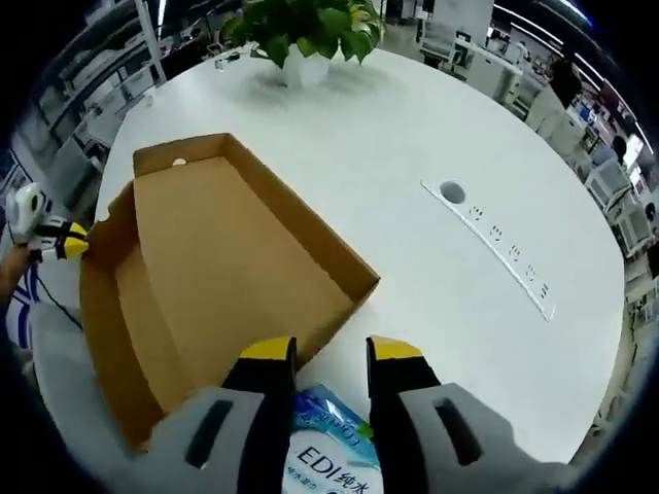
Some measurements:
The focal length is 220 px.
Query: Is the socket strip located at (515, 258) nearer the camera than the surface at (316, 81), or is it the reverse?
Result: socket strip located at (515, 258)
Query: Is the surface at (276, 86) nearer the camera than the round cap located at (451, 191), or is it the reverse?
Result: round cap located at (451, 191)
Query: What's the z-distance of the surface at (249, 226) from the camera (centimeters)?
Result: 21.4
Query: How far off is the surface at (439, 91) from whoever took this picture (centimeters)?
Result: 43.3
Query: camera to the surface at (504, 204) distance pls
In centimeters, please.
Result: 25.8
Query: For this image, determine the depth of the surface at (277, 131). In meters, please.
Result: 0.342
